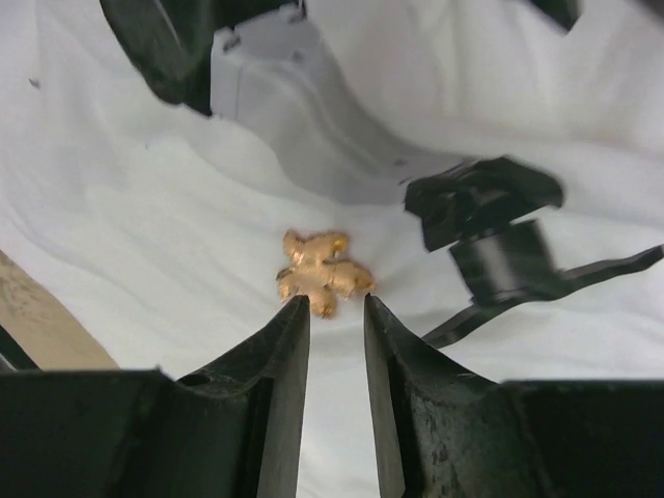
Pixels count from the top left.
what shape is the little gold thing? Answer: lumpy, with several rounded lobes
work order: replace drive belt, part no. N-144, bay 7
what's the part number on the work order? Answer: N-144
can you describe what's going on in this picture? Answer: a dark two-fingered gripper is pointing down at a rumpled white cloth. a small, lumpy gold-coloured object lies on the cloth just past the fingertips, and there are dark greenish-black objects to the right and along the top. a bit of tan surface shows at the left edge.
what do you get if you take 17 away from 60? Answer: 43
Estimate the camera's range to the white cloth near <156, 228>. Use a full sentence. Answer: From the look of it, the white cloth near <156, 228> is 18.5 centimeters from the camera.
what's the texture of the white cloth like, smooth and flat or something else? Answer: rumpled, with soft folds
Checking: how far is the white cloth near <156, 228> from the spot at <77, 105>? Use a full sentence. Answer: A straight line from the white cloth near <156, 228> to the spot at <77, 105> would be 5.8 centimeters long.
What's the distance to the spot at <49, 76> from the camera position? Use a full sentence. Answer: The spot at <49, 76> has a depth from the camera of 14.6 centimeters.
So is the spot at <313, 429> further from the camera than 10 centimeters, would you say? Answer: yes
